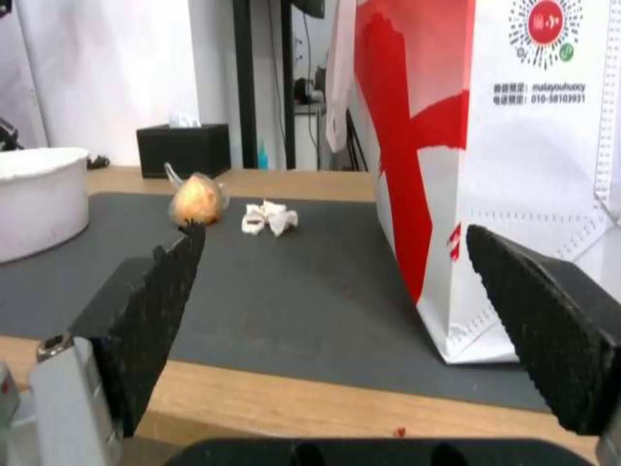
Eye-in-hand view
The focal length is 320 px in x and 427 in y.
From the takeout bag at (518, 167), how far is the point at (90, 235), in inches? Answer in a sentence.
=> distance from the takeout bag at (518, 167) to the point at (90, 235) is roughly 23.4 inches
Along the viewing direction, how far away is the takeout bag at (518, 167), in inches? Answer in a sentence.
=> Seen from the camera, the takeout bag at (518, 167) lies at a depth of 9.1 inches.
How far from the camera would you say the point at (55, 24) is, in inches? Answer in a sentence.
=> In this image, the depth of the point at (55, 24) is roughly 37.4 inches.
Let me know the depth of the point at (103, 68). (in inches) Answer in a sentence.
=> The depth of the point at (103, 68) is 37.5 inches.
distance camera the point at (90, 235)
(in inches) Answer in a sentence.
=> The point at (90, 235) appears at a camera distance of 20.5 inches.
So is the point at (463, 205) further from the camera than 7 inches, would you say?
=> yes
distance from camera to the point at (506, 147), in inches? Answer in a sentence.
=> The distance from the camera to the point at (506, 147) is 9.0 inches.
